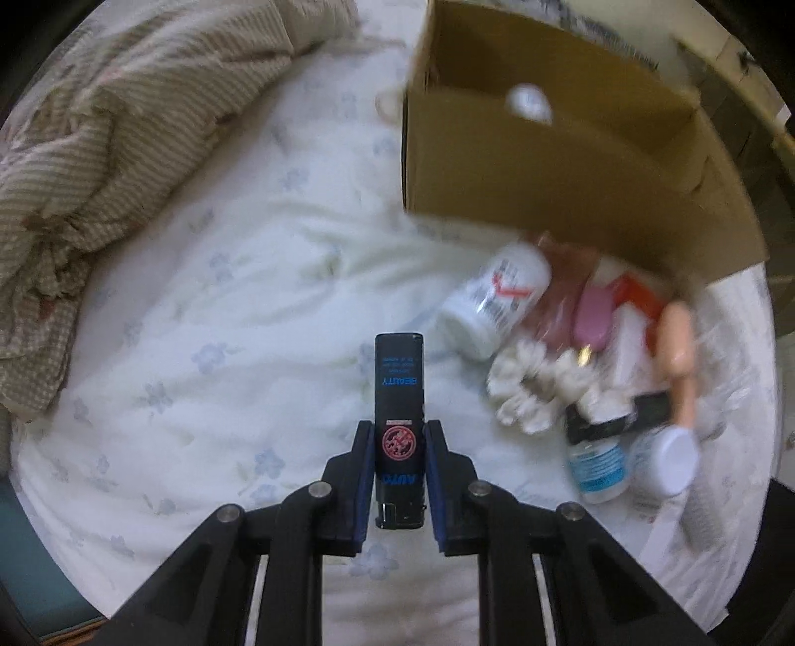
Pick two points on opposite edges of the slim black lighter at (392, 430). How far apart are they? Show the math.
Actual size ≈ 1.7 cm
Opposite edges: (375, 431), (422, 430)
Apparent size = √((422 − 375)² + (431 − 430)²) = 47 px
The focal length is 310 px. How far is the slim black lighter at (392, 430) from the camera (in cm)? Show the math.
Depth = focal length × actual size ÷ apparent size = 310 × 1.7 ÷ 47 = 11.2 cm
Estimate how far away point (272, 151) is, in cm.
19.0
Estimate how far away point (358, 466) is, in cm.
8.8
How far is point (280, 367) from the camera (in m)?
0.146
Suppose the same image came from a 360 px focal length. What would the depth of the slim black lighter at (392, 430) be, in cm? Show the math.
Depth = focal length × actual size ÷ apparent size = 360 × 1.7 ÷ 47 = 13.0 cm
